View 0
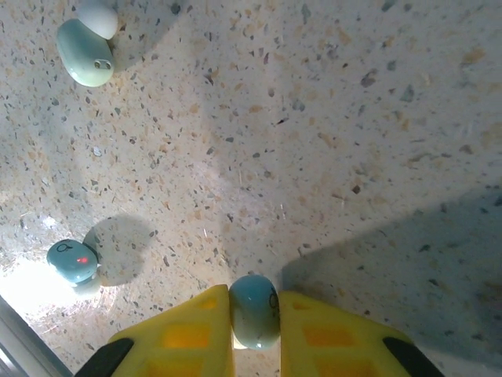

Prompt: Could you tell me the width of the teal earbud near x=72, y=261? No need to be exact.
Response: 2 cm.

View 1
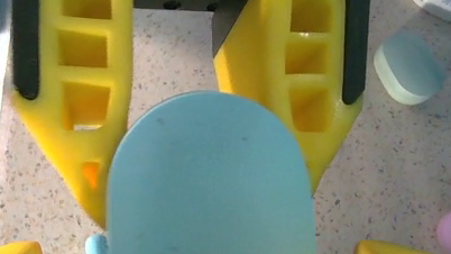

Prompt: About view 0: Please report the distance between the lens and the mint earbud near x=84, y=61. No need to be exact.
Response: 10 cm.

